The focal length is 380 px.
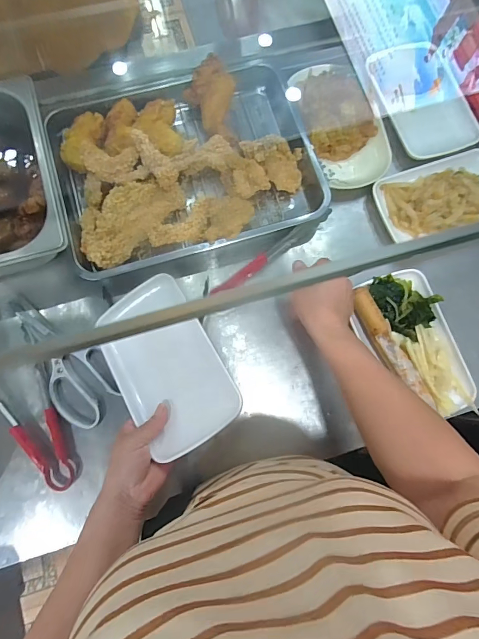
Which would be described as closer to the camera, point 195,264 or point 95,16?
point 195,264

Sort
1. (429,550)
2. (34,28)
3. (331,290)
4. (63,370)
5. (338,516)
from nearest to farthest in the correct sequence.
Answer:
(429,550), (338,516), (331,290), (63,370), (34,28)

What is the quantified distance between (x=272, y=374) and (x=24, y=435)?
1.155ft

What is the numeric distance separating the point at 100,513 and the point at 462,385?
1.628 feet

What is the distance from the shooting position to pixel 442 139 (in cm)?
64.2

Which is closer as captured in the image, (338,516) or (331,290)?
(338,516)

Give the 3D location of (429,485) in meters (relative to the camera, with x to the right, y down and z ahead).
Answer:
(0.163, 0.143, 0.327)

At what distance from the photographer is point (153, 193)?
1.789 ft

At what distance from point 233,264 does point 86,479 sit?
36.6 cm

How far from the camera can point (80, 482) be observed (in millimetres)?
517

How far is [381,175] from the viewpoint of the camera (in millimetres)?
592

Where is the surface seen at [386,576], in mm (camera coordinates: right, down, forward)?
(75, 131, 194)

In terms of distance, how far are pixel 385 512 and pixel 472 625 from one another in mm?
74

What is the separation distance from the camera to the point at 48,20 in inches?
23.54

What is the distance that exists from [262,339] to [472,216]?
371 mm

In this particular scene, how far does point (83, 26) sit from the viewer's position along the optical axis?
65.6cm

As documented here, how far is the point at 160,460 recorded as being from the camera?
0.439 m

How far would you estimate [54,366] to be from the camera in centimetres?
52.2

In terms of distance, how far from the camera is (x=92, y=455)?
52.4 centimetres

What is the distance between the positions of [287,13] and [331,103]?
0.247 m

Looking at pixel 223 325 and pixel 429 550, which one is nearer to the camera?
pixel 429 550

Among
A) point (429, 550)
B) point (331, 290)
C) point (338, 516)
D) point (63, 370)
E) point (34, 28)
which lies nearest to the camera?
point (429, 550)

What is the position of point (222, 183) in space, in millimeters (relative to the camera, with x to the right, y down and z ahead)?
(-25, -208, 579)
